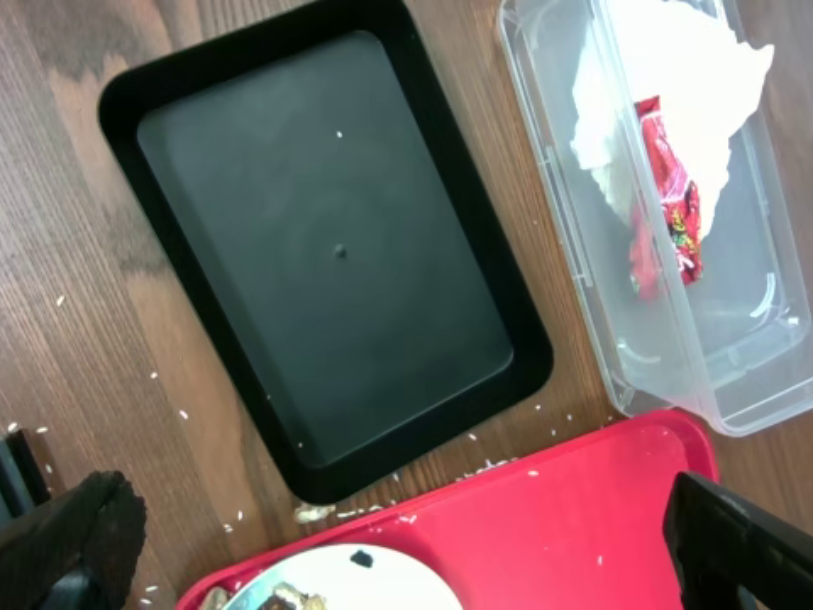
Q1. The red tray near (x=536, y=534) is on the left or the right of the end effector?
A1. The answer is right.

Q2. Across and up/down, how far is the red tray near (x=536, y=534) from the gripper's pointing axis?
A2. Move the gripper 9.7 centimeters right and 25.4 centimeters down.

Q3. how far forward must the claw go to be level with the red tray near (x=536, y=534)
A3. Estimated 21.6 centimeters.

